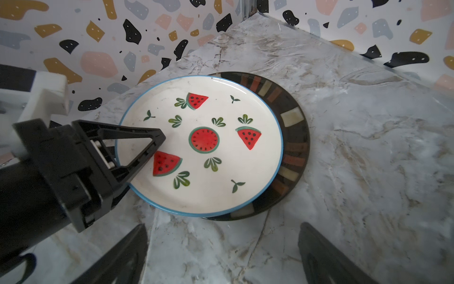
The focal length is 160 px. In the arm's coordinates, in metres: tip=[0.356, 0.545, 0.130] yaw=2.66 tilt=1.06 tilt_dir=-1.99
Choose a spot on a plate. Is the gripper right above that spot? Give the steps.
Plate: at (213, 166)
Spot straight below the gripper: (232, 242)
Error right in the picture ≈ -0.018 m
Error up in the picture ≈ 0.076 m
Picture right, in the arm's axes = (cos(yaw), sin(yaw)) = (cos(2.66), sin(2.66)) = (-0.886, 0.463)
Picture up, in the arm's axes = (-sin(yaw), cos(yaw)) = (-0.463, -0.886)
Move = error right * picture right + error up * picture up = -0.018 * (-0.886, 0.463) + 0.076 * (-0.463, -0.886) = (-0.019, -0.076) m
Target = tip + move = (0.356, 0.545) + (-0.019, -0.076) = (0.337, 0.469) m
Length of the move = sqrt((-0.019)^2 + (-0.076)^2) = 0.078 m
Lined up (within 0.02 m)? 0.078 >= 0.02, so no
